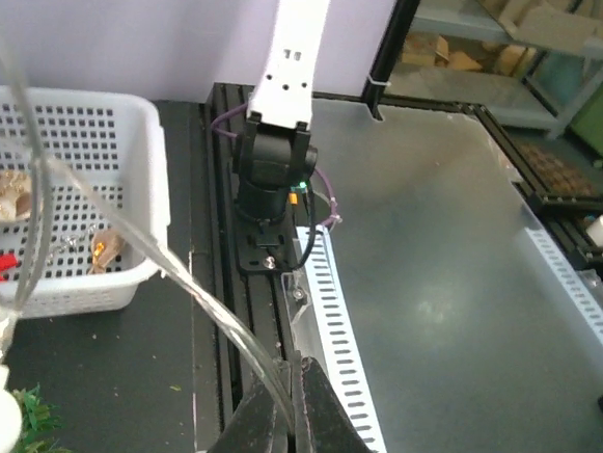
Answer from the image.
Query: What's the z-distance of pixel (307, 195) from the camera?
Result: 54.0 centimeters
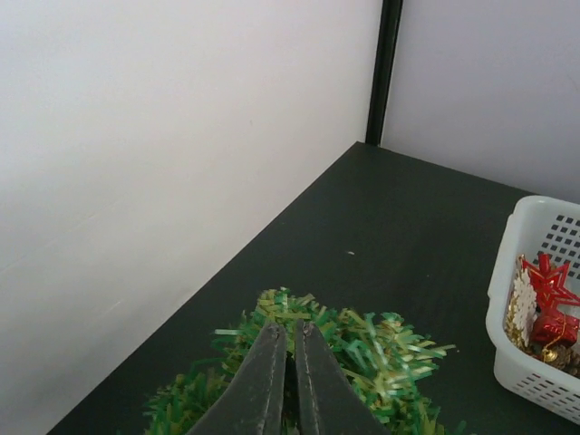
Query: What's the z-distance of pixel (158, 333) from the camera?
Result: 43.7 centimeters
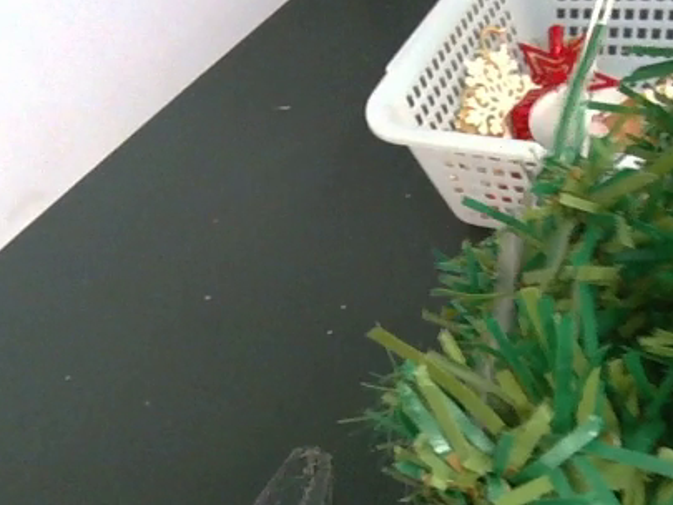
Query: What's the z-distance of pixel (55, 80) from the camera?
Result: 58.0 centimeters
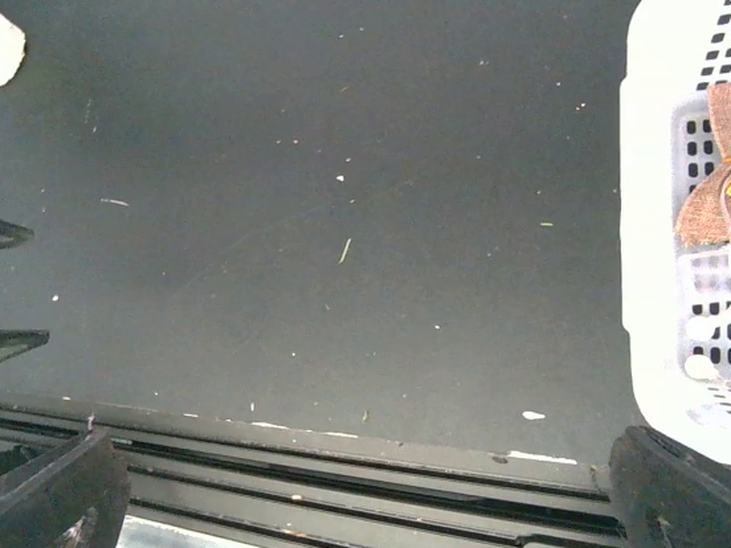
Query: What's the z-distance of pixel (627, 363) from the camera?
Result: 36.3 centimeters
